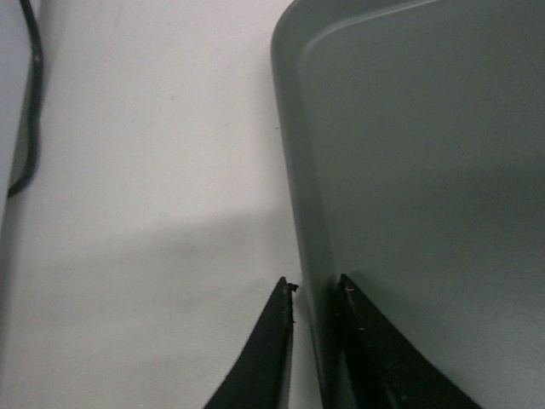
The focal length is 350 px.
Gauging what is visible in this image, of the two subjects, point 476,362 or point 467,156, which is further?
point 467,156

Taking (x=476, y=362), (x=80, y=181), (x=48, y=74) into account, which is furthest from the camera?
(x=48, y=74)

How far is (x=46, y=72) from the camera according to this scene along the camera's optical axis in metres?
0.180

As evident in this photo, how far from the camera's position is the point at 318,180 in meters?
0.115

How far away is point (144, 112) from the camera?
156mm

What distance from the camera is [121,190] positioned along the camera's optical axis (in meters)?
0.142

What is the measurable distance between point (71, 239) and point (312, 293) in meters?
0.105

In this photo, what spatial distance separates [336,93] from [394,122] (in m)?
0.025

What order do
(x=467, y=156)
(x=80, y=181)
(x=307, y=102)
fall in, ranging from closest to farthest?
(x=467, y=156) → (x=307, y=102) → (x=80, y=181)

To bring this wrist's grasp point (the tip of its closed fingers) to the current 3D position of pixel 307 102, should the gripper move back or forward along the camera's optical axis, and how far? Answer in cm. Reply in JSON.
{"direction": "forward", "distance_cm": 2.7}

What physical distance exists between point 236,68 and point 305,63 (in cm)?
3.4

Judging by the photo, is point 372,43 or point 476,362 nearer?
point 476,362

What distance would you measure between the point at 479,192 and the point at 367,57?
0.217ft

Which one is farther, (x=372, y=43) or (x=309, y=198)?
(x=372, y=43)

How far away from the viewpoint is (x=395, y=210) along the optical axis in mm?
107

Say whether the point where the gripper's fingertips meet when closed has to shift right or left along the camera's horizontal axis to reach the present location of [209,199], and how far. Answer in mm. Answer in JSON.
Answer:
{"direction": "left", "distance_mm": 35}

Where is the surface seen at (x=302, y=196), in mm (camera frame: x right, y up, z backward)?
(7, 5, -106)

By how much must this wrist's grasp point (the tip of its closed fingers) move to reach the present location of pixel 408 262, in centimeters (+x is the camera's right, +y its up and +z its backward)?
(2.9, 0.8, 0.0)

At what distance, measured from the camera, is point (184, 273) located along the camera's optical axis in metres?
0.121

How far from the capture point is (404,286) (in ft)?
0.323

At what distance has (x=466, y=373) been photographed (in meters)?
0.087

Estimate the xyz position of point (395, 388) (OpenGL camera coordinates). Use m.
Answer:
(0.022, -0.033, -0.063)

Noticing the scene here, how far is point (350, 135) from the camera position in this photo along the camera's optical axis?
0.121 meters

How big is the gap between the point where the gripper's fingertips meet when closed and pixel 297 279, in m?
0.011

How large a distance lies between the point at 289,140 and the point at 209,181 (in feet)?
0.125

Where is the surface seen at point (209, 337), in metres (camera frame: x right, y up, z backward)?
(-0.022, -0.041, -0.111)

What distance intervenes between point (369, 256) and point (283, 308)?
3.7 cm
